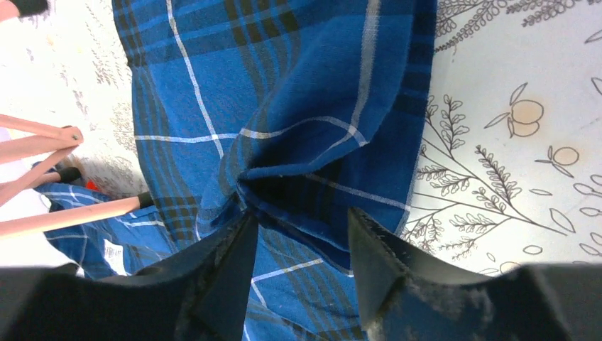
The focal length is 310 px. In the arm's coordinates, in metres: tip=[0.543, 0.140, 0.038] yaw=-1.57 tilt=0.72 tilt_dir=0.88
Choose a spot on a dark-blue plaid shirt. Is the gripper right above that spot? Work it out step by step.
Dark-blue plaid shirt: at (281, 83)
Where the gripper would land: (318, 199)
Error right in the image ≈ -0.017 m
Error up in the image ≈ 0.058 m
Image right, in the arm's axes = (cos(yaw), sin(yaw)) = (cos(-1.57), sin(-1.57)) = (0.001, -1.000)
Image up, in the arm's axes = (-sin(yaw), cos(yaw)) = (1.000, 0.001)
Move = error right × image right + error up × image up = -0.017 × (0.001, -1.000) + 0.058 × (1.000, 0.001) = (0.058, 0.017) m
New position = tip + move = (0.543, 0.140) + (0.058, 0.017) = (0.601, 0.157) m
Distance to move = √(0.058² + 0.017²) = 0.060 m
Lined up (within 0.02 m)? 0.060 ≥ 0.02, so no
